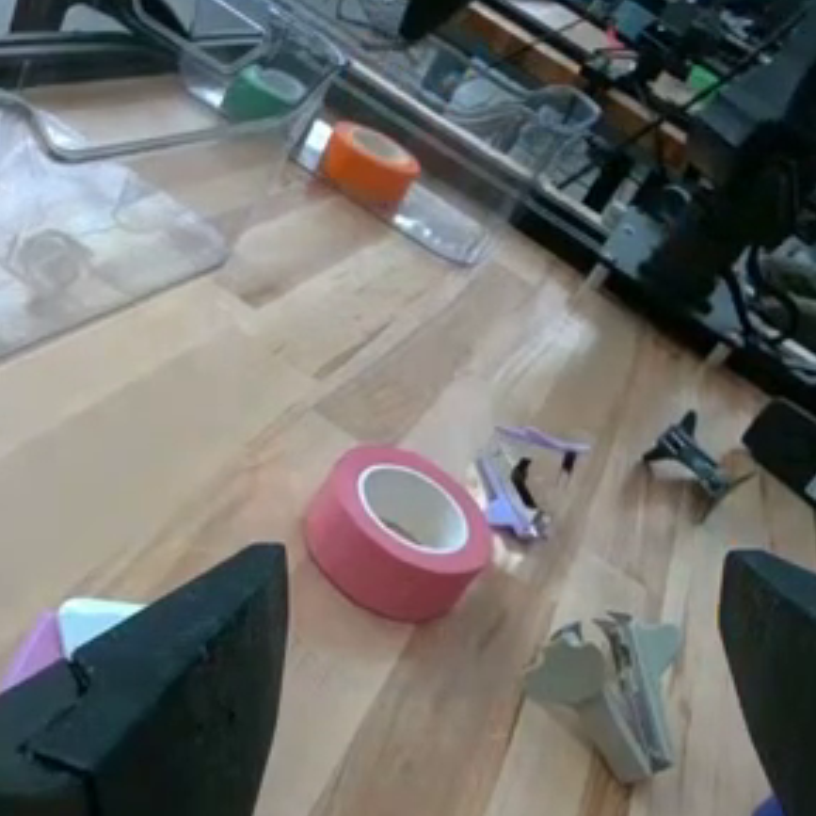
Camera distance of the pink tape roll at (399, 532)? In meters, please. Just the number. 0.325
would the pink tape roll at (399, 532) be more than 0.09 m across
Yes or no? No
